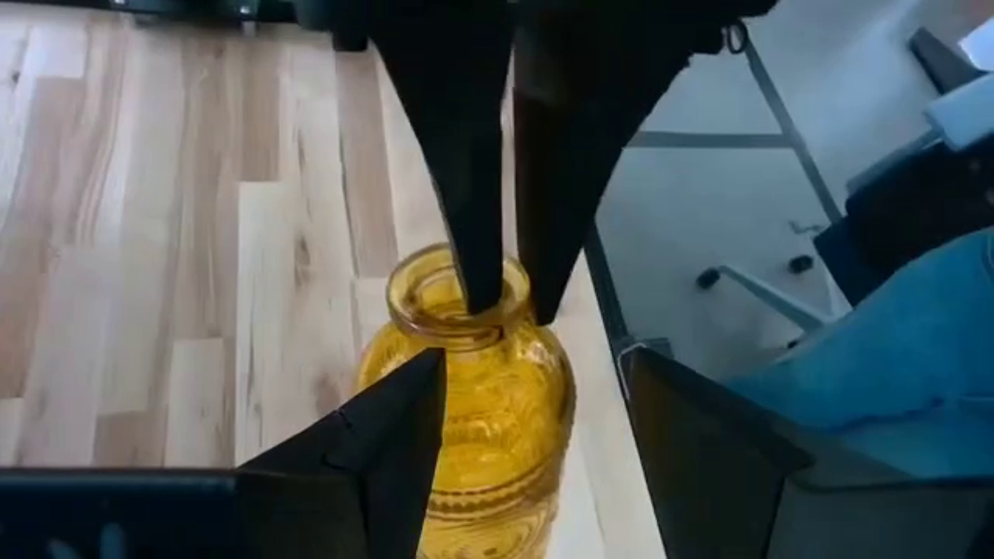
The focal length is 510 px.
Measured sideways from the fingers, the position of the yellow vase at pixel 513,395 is 0.3 in to the left.
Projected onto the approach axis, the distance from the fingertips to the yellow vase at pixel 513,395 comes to 0.6 in.
